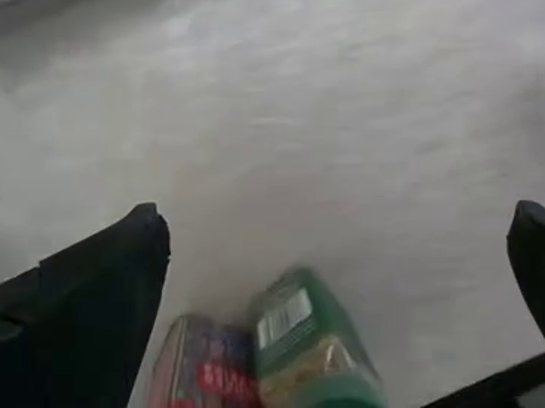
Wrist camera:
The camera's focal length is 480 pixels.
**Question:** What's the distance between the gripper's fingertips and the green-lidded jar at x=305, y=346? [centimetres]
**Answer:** 10.0cm

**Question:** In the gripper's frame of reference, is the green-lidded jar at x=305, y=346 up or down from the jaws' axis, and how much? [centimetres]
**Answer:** 8.4cm down

